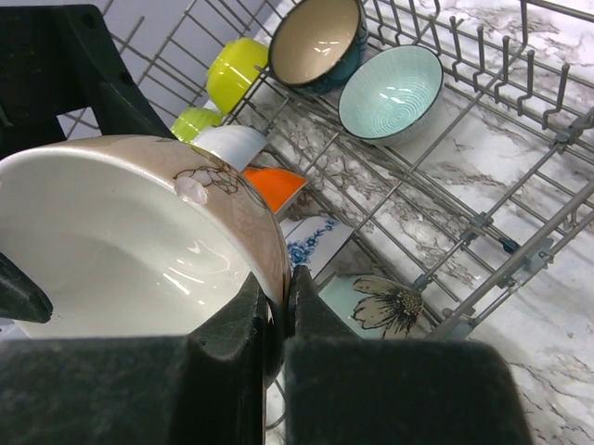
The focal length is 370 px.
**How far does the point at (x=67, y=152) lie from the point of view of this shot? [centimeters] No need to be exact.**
10 cm

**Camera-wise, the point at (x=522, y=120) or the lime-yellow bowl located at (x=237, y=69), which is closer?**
the point at (x=522, y=120)

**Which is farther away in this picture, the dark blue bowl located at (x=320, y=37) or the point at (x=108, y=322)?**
the dark blue bowl located at (x=320, y=37)

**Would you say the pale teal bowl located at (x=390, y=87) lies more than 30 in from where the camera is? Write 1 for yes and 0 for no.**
0

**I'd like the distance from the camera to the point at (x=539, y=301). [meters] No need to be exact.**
0.32 m

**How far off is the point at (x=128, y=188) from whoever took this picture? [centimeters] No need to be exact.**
14 cm

